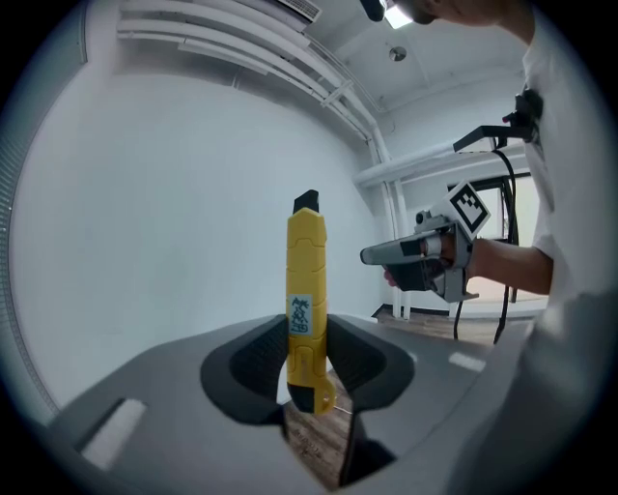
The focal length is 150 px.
The range from the camera to the spot at pixel (386, 120) is 4.5 ft.
The direct distance between the spot at pixel (182, 291) and the spot at pixel (386, 120) works out to 8.3 ft.
Of the spot at pixel (369, 234) and the spot at pixel (274, 308), the shallower in depth is the spot at pixel (274, 308).
